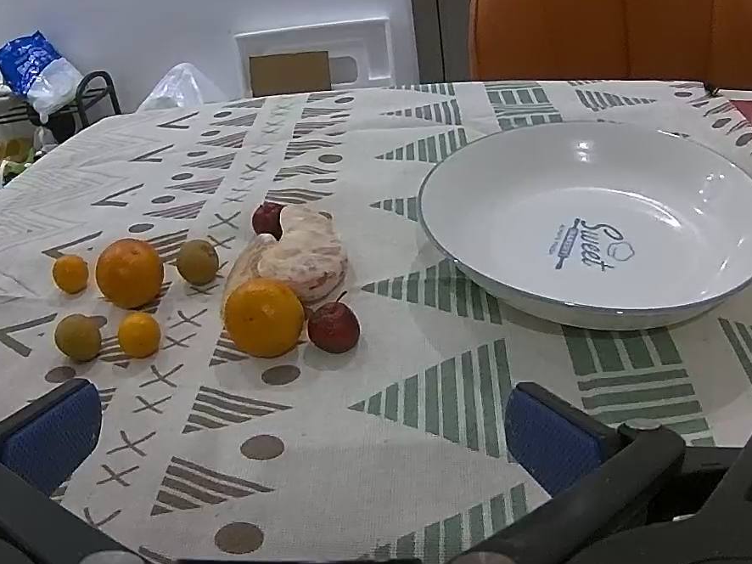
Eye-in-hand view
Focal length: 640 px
Q1. Someone directly behind the camera, looking where it looks, wants to face the white plate near (580, 222). Should they turn right or left?
A1. Right

Q2. For the slowest grab of the white plate near (580, 222), should the gripper parked at the left or right edge of the picture be used?
A2. Left

